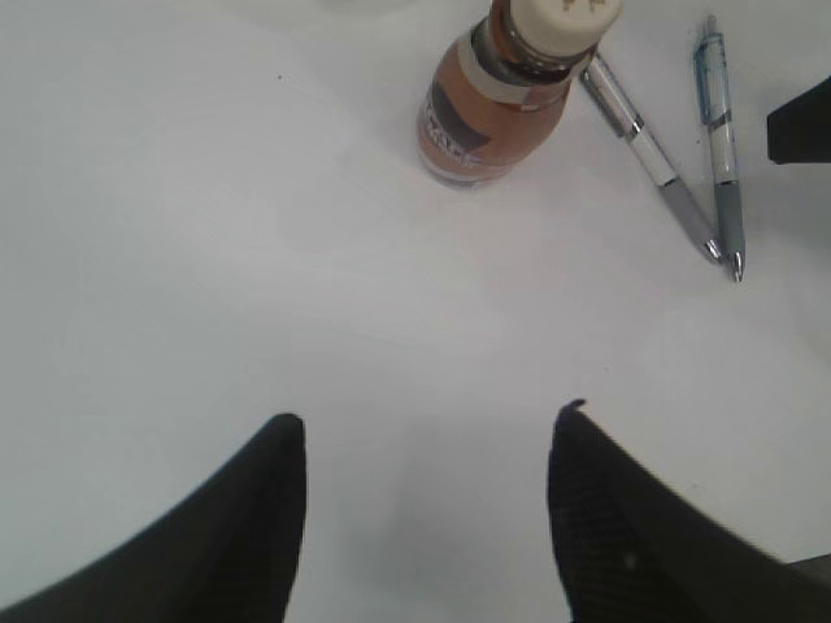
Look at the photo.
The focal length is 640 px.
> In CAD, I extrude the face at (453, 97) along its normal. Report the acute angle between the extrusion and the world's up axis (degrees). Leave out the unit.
77
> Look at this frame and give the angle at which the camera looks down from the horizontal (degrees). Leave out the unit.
84
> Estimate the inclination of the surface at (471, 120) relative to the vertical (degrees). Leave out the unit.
14
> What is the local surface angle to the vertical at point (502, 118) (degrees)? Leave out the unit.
16
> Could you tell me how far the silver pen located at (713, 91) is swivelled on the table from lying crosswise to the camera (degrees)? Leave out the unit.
83
